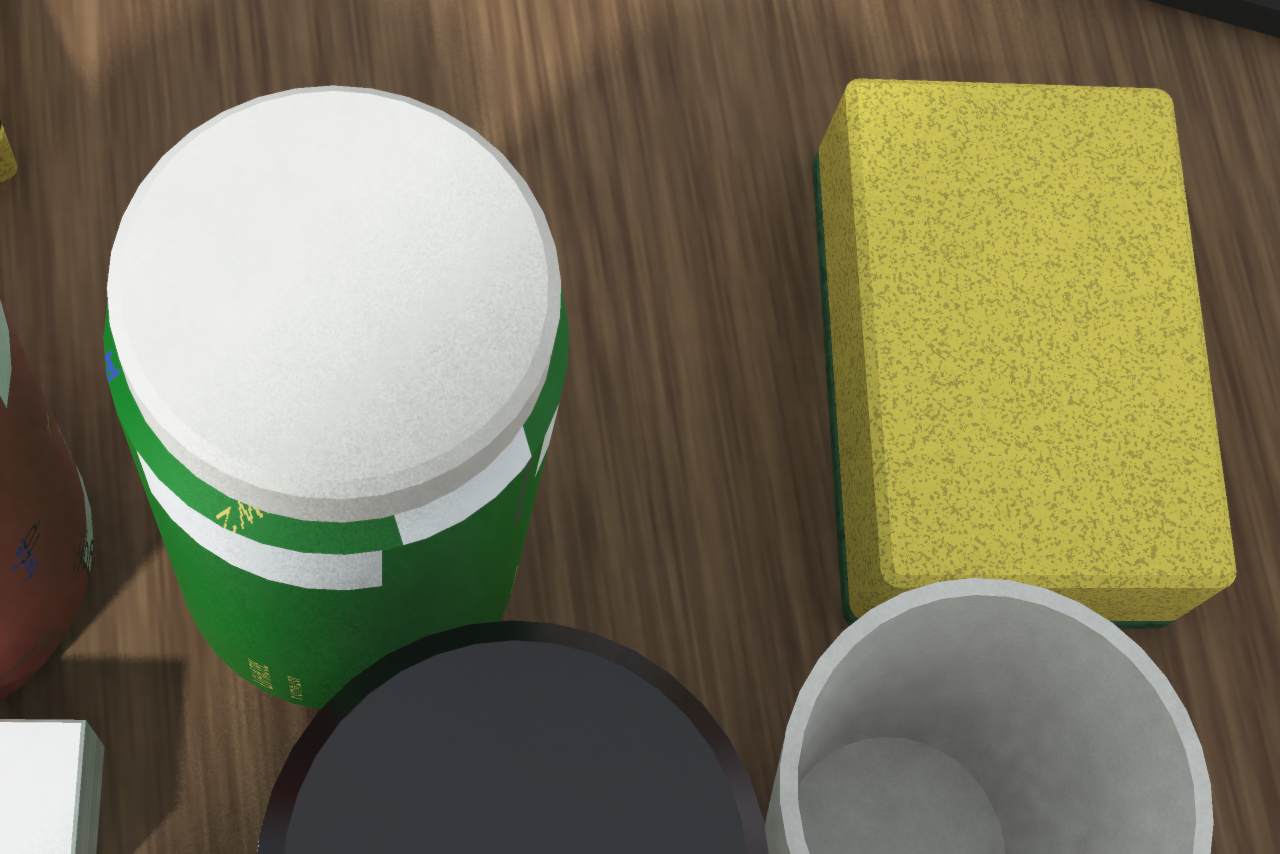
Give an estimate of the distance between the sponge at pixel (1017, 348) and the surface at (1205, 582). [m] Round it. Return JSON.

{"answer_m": 0.06}

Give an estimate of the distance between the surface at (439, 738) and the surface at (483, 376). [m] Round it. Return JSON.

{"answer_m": 0.05}

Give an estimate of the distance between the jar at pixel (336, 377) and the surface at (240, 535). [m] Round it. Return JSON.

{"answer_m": 0.03}

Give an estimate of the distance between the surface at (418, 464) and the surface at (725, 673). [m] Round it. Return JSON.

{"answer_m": 0.15}

